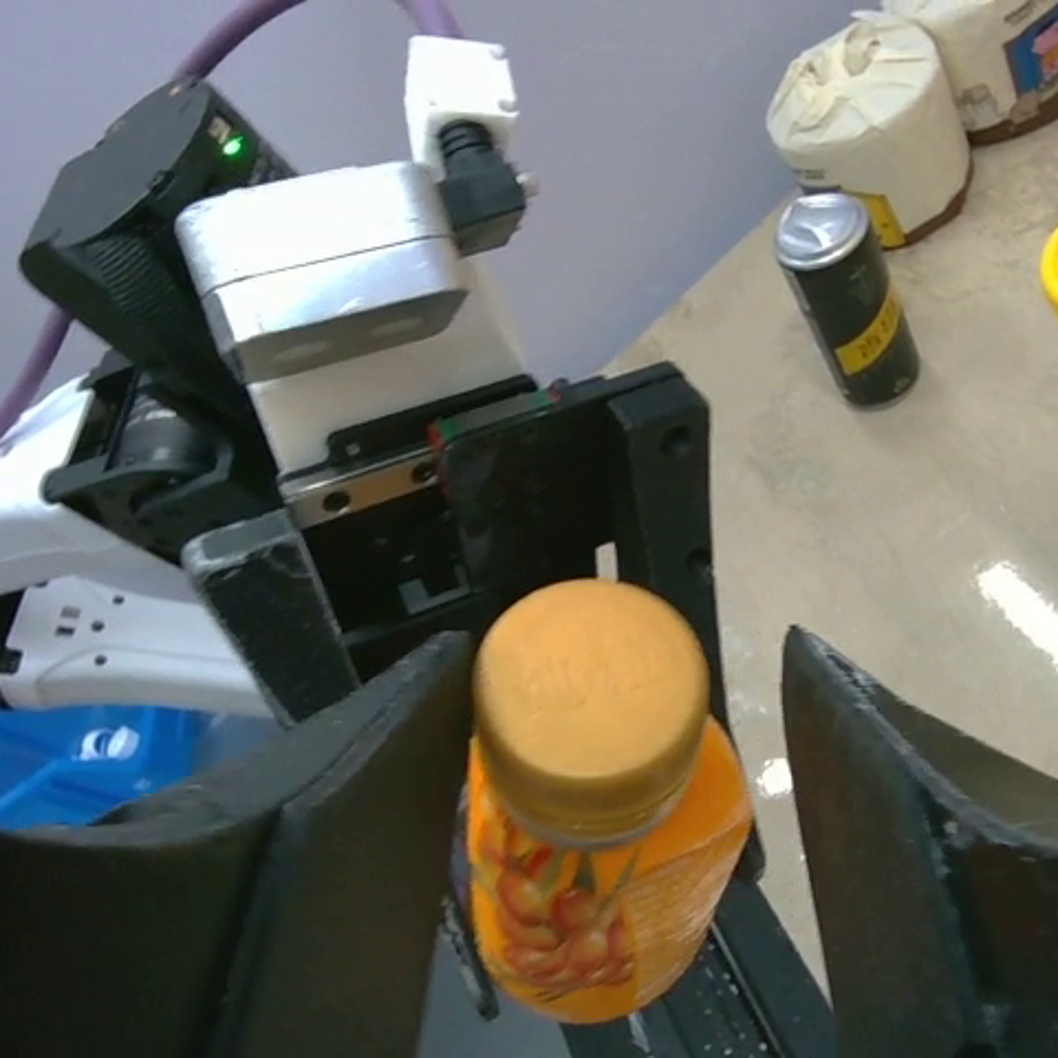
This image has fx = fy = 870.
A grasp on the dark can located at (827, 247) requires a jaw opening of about 2.1 inches.
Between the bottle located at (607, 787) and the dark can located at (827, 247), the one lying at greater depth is the dark can.
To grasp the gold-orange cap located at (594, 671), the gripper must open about 1.5 inches.
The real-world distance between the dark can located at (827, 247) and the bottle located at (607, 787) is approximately 16.3 inches.
